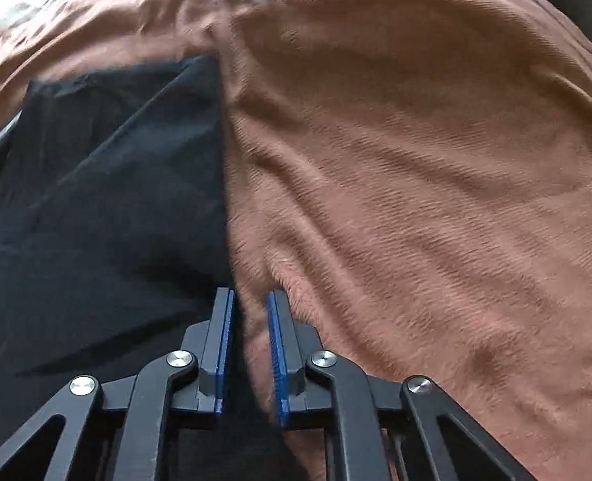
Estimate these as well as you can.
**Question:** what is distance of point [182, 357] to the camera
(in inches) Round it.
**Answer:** The camera is 3 inches from point [182, 357].

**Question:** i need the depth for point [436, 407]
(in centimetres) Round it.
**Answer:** Point [436, 407] sits about 7 centimetres away.

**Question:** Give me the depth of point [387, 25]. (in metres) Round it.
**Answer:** That's 0.15 metres.

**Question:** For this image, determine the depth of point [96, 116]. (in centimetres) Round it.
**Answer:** I'd say 17 centimetres.

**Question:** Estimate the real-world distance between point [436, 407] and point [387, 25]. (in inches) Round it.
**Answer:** ~7 inches

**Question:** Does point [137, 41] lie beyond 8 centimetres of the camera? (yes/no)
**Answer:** Yes.

